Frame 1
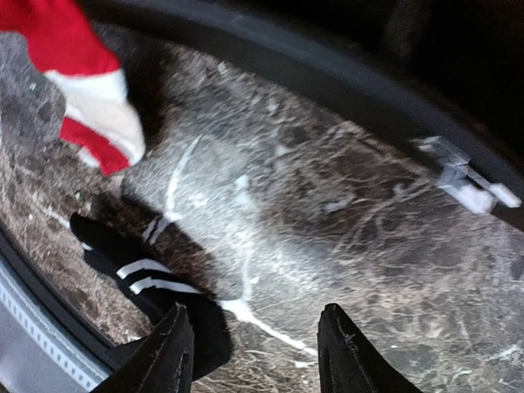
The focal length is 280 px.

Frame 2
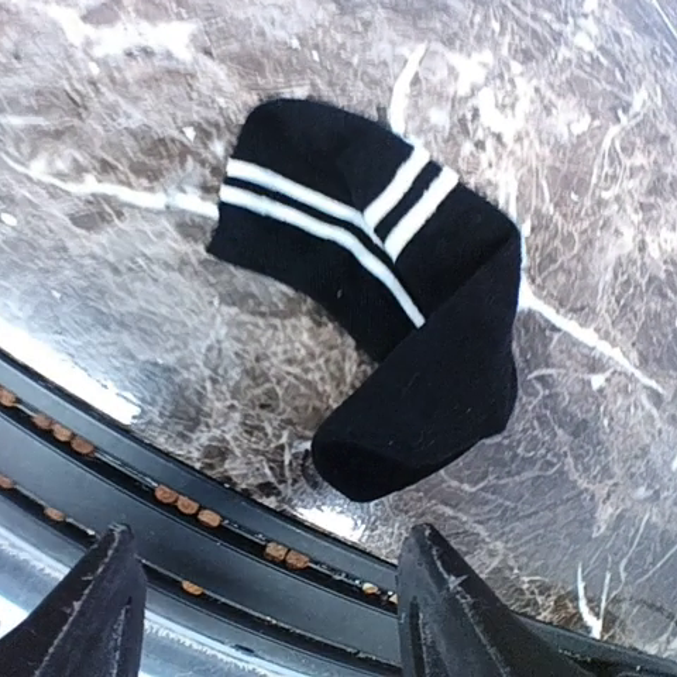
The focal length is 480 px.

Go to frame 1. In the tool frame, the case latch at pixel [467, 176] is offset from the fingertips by 4.8 centimeters right, 6.9 centimeters up and 1.4 centimeters back.
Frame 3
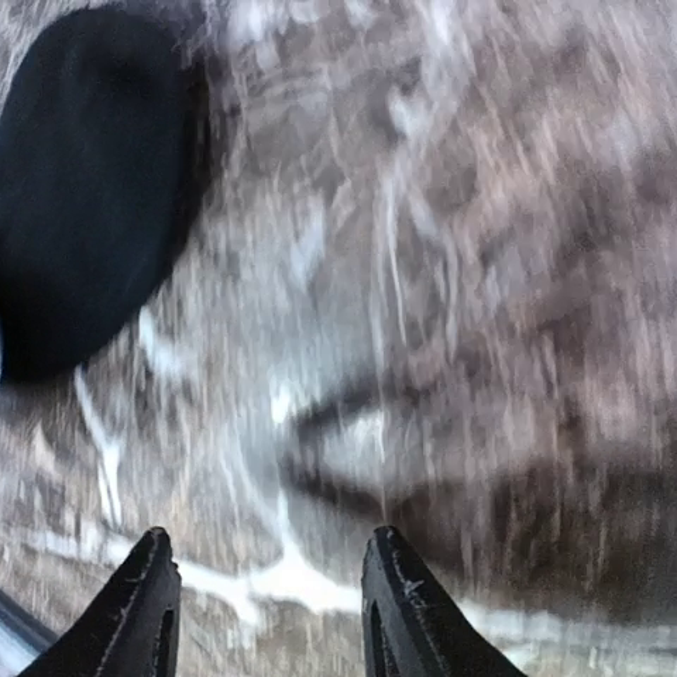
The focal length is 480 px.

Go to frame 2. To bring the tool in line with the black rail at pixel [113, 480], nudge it left.
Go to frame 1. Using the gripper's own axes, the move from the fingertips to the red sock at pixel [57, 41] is 8.2 centimeters left, 10.9 centimeters up and 4.1 centimeters forward.
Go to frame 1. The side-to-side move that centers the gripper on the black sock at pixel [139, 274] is 5.8 centimeters left.
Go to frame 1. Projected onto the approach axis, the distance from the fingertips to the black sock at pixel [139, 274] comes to 3.7 centimeters.
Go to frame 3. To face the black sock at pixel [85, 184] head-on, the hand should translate 4.5 centimeters left and 7.5 centimeters up.
